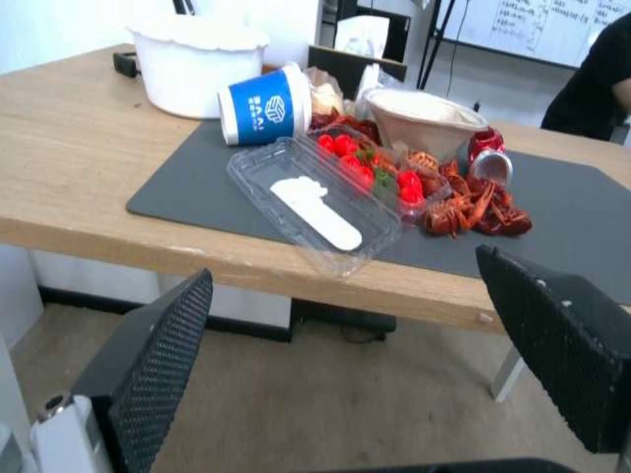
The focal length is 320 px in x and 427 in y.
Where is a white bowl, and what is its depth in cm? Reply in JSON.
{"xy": [434, 125], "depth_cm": 43.5}
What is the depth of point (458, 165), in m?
0.511
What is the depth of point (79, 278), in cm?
110.3
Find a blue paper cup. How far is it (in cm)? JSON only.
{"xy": [263, 109], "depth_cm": 42.0}
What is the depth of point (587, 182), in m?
0.546
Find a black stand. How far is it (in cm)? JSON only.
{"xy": [430, 30], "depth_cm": 218.3}
